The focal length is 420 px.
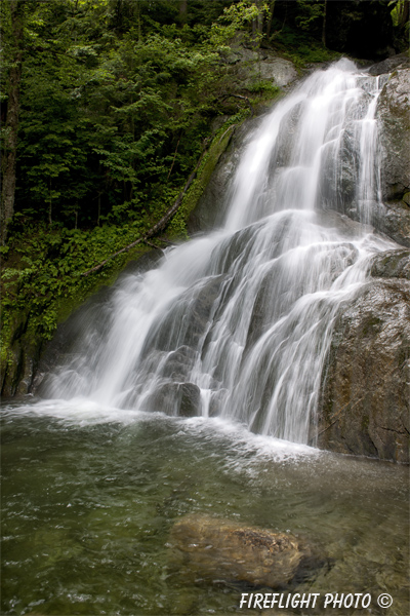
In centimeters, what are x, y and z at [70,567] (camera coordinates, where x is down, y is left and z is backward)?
(191, 99, -313)

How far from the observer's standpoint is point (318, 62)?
16906 mm

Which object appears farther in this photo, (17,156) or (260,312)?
(17,156)

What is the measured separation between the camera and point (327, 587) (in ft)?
9.52

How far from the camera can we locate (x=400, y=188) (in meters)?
8.85

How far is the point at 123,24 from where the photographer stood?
16469 millimetres

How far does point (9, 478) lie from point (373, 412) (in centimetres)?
410

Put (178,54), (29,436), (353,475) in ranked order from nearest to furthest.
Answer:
(353,475) → (29,436) → (178,54)

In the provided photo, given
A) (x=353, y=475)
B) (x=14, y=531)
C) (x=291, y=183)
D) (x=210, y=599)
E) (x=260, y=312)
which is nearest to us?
(x=210, y=599)

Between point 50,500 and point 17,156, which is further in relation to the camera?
point 17,156

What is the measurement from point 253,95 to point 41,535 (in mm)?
14084

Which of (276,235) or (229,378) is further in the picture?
(276,235)

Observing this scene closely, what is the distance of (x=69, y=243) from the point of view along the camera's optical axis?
10578 mm

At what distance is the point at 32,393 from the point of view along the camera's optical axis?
8.34 m

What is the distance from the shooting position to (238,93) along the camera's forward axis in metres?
14.2

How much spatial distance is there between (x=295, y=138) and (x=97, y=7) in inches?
330

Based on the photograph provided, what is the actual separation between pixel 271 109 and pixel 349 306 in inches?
368

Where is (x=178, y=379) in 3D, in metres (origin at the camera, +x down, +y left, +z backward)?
(1.21, 0.44, -7.19)

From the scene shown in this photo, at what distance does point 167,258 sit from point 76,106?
456cm

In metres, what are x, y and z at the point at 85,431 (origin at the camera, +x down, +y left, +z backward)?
(1.77, 1.71, -6.07)

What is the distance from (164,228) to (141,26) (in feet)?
35.0

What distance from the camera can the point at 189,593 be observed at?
286 cm

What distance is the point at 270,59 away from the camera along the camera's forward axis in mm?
15477
